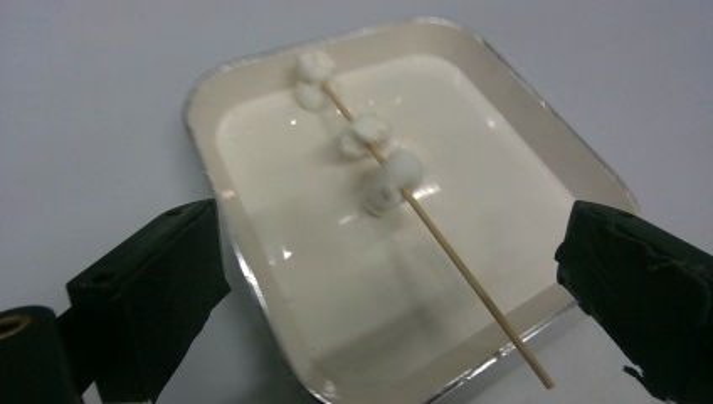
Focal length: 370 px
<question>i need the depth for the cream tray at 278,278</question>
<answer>~13.1 centimetres</answer>
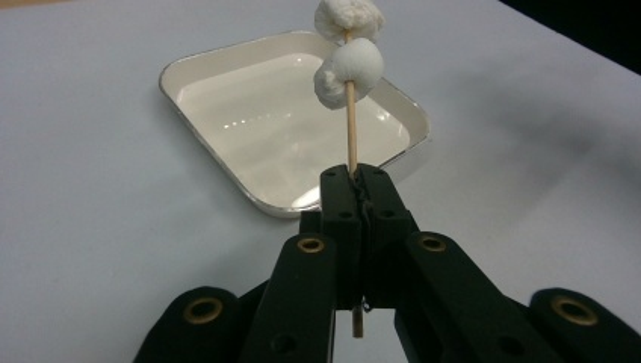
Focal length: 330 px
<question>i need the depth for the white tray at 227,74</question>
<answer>~25.3 centimetres</answer>
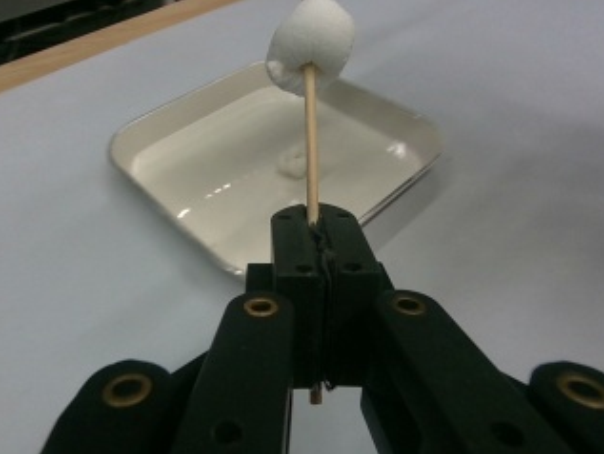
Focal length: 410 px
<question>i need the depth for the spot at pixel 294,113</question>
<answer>~27.8 centimetres</answer>
